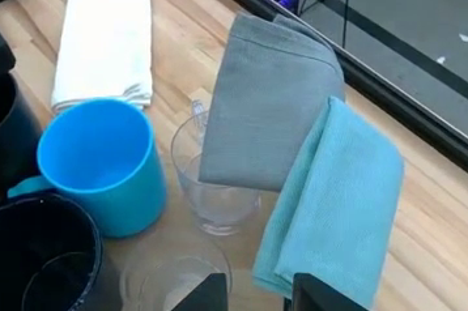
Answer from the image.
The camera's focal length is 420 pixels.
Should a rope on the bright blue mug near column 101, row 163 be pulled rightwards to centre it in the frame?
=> yes
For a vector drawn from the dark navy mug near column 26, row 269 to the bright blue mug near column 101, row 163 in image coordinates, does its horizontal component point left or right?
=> right
